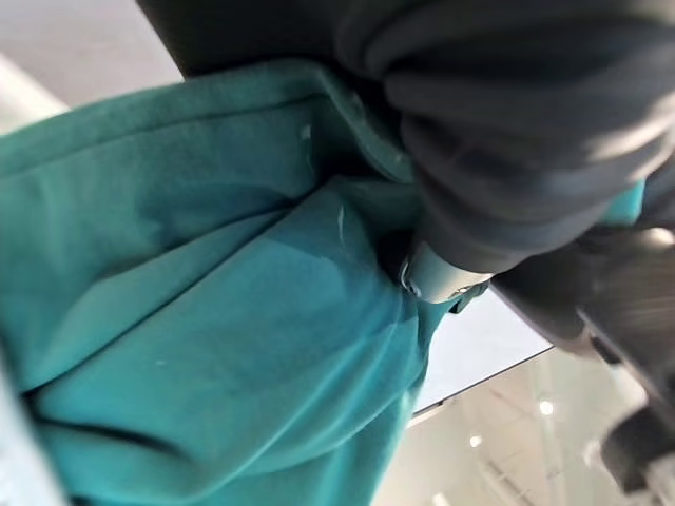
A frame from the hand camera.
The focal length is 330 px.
the spot at pixel <206, 413> depth estimate (inches) ... 3.3
the spot at pixel <261, 291> distance from lens (inches) ... 3.2
more distant of the spot at pixel <578, 259> / the spot at pixel <206, 167> ... spot at pixel <578, 259>
depth of the spot at pixel <614, 460> (inches) ... 3.6
the spot at pixel <238, 396> observed depth (inches) ... 3.3
viewer distance to the spot at pixel <289, 124> (inches) ... 2.8
